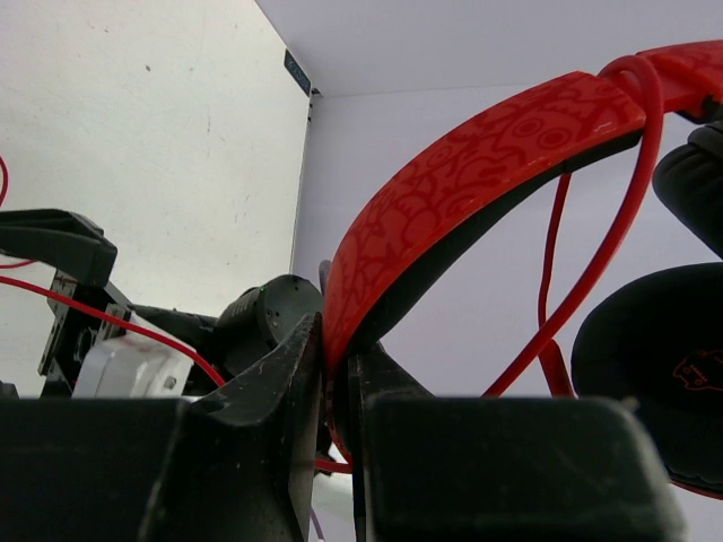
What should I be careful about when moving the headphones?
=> Avoid snagging or pulling the cable.
What's the distance from my viewpoint to the red headband at (476, 158), in cm?
=> Approx. 9.2 centimetres.
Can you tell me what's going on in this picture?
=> A dark gripper is holding a pair of red and black headphones by the band, with a pale surface and other black equipment behind.
Let me know the depth of the surface at (216, 271). Report lengths in cm.
=> Approx. 61.5 centimetres.
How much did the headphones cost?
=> The photo can't tell us that.
